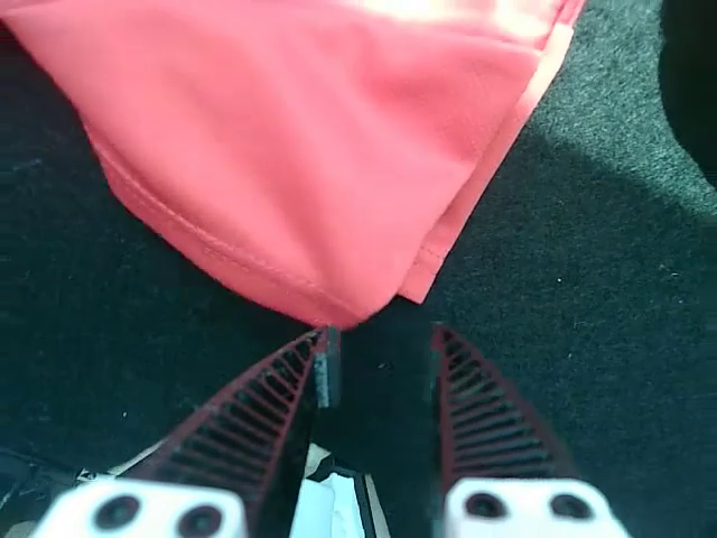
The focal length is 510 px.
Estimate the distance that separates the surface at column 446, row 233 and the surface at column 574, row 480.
About 0.108 m apart.

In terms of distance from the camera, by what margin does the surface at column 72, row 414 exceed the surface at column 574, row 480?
Around 0.136 m, I think.

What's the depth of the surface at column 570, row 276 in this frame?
Roughly 0.184 m.

